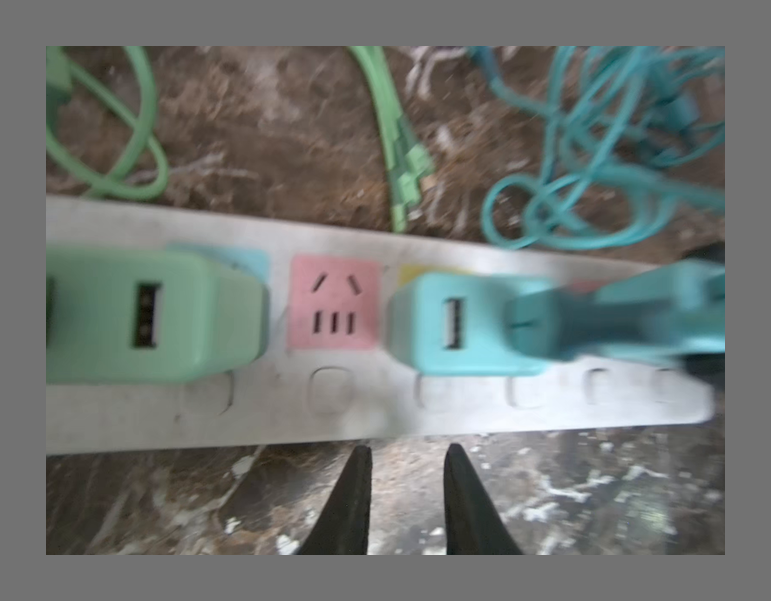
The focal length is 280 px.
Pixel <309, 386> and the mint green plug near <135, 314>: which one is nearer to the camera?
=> Looks like the mint green plug near <135, 314>.
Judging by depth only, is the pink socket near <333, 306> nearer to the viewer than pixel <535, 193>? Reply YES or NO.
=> YES
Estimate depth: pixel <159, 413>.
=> It's 101 mm away.
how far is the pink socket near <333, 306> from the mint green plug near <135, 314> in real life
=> Close to 59 mm.
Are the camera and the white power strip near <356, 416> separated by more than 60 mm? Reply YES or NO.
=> YES
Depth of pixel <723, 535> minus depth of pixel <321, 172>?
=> 22 mm more distance.
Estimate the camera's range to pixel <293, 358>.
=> Estimated at 109 mm.
